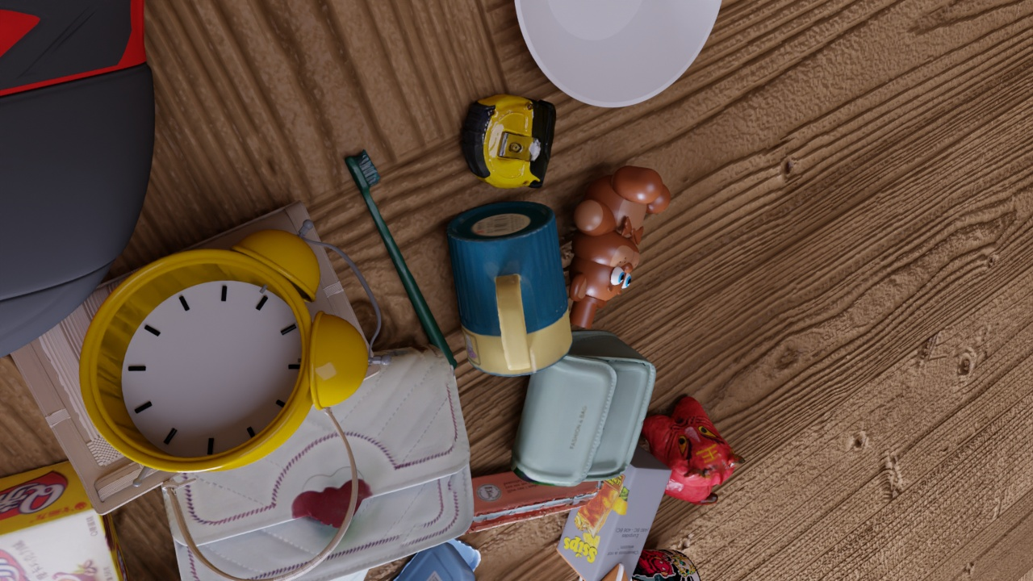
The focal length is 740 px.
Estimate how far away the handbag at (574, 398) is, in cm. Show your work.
Endpoints: (604, 331), (565, 486)
Actual size ~ 13.7 cm
Size in the image = sqrt((604 - 565)**2 + (486 - 331)**2) = 160 px
Distance from the camera = focal length * actual size / size in the image = 740 * 13.7 / 160 = 63.4 cm
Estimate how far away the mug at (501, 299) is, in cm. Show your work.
Endpoints: (497, 202), (525, 375)
Actual size ~ 12.6 cm
Size in the image = sqrt((525 - 497)**2 + (375 - 202)**2) = 175 px
Distance from the camera = focal length * actual size / size in the image = 740 * 12.6 / 175 = 53.3 cm
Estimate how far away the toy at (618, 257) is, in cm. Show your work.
Endpoints: (650, 168), (572, 327)
Actual size ~ 13.8 cm
Size in the image = sqrt((650 - 572)**2 + (327 - 168)**2) = 177 px
Distance from the camera = focal length * actual size / size in the image = 740 * 13.8 / 177 = 57.7 cm
